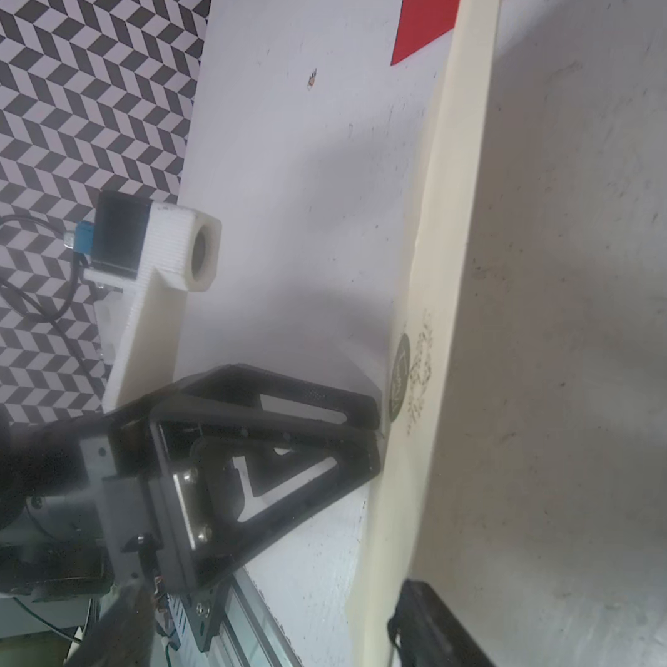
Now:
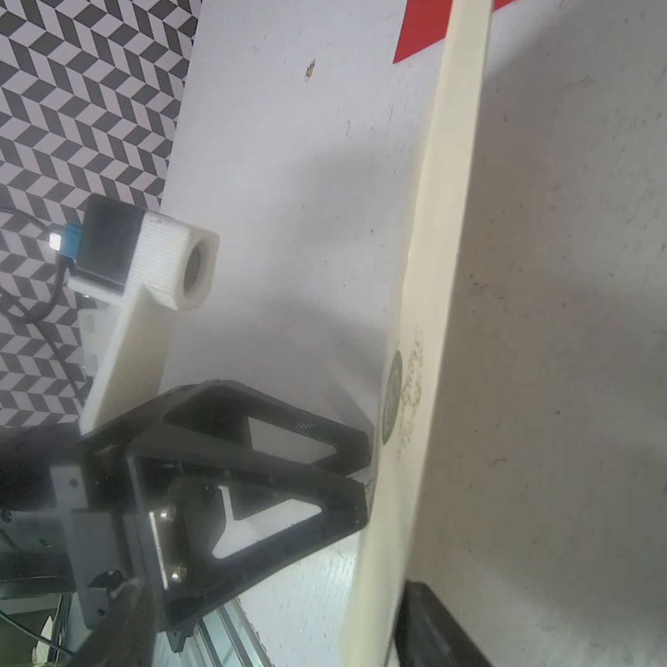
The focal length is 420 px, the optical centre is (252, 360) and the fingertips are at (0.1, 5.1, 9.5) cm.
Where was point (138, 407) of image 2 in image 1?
[155, 390]
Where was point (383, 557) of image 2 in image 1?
[396, 524]
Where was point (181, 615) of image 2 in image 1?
[209, 576]
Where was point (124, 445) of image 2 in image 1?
[146, 415]
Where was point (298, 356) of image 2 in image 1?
[308, 347]
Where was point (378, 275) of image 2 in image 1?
[384, 270]
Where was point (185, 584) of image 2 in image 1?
[211, 543]
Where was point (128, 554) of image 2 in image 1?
[156, 518]
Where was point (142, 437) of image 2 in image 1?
[163, 404]
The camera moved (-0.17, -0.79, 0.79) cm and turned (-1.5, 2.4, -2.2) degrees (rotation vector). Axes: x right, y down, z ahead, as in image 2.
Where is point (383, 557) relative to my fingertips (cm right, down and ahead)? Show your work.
Match in image 1: (396, 524)
Lens distortion: small
Corrected for the turn = (396, 524) rotated by (1.5, -2.4, 2.2) degrees = (369, 514)
Shift in y = 514 − 557 = -43 px
Pixels from centre = 514 − 360 = 154 px
Depth = (focal length × move down − pixels from centre × move ahead) ÷ shift = (420 × (-0.79) − 154 × 0.79) ÷ (-43) = (-331.8 − 121.66) ÷ (-43) = -453.46 ÷ (-43) = 10.5 cm
Right of the camera ≈ 3.3 cm
Down from the camera ≈ 4.6 cm
Offset = (right, down, depth) − fingertips = (3.3, 4.6, 10.5) − (0.1, 5.1, 9.5) = (3.2, -0.5, 1.0) cm
Between the fingers? maybe
